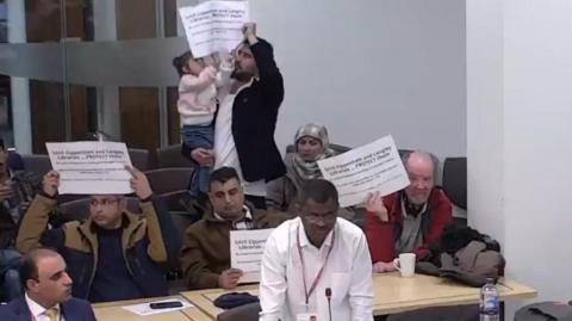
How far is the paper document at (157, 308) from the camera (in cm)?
781.2
